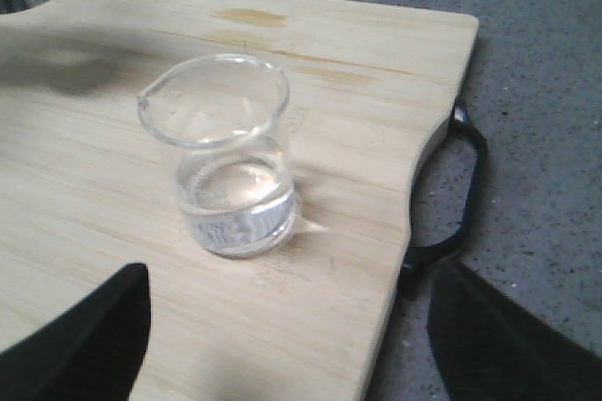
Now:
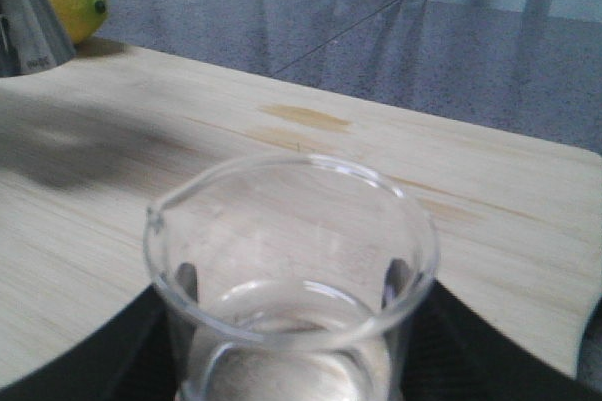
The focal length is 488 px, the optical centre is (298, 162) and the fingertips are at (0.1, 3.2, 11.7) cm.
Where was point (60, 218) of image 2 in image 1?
[78, 119]
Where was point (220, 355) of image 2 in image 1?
[197, 181]
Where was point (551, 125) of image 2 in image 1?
out of view
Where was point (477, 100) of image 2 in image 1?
out of view
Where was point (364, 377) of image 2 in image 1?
[276, 174]
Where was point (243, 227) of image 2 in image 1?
[195, 103]
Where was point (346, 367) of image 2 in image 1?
[268, 172]
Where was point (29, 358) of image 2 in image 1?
[84, 201]
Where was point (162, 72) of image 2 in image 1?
out of view
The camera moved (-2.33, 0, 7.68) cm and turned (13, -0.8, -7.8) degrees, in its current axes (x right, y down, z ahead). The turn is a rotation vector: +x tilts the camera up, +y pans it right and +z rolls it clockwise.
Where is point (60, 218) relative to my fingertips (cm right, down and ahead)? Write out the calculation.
Same point in image 1: (78, 119)
Lens distortion: small
Without the rotation = (78, 119) rotated by (-13, 0.8, 7.8) degrees = (87, 201)
Shift in x = 87 - 60 = 27 px
Pixels from centre = 87 - 298 = -211 px
Depth = (focal length * move right - pixels from centre * move ahead) / shift = (488 * (-2.33) - (-211) * 7.68) / 27 = (-1137.04 - (-1620.48)) / 27 = 483.44 / 27 = 17.9 cm
Right of the camera = (x - centre x) * depth / focal length = (60 - 298) * 17.9 / 488 = -8.7 cm
Down from the camera = (y - centre y) * depth / focal length = (218 - 162) * 17.9 / 488 = 2.1 cm
Offset = (right, down, depth) - fingertips = (-8.7, 2.1, 17.9) - (0.1, 3.2, 11.7) = (-8.8, -1.1, 6.2) cm
Between the fingers? no
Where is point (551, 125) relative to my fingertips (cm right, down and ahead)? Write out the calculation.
Same point in image 1: out of view, so can't triangulate
Depth by eye: about 29.8 cm
Right of the camera: about 15.3 cm
Down from the camera: about -2.2 cm
Offset = (right, down, depth) - fingertips = (15.3, -2.2, 29.8) - (0.1, 3.2, 11.7) = (15.2, -5.4, 18.1) cm
Between the fingers? no
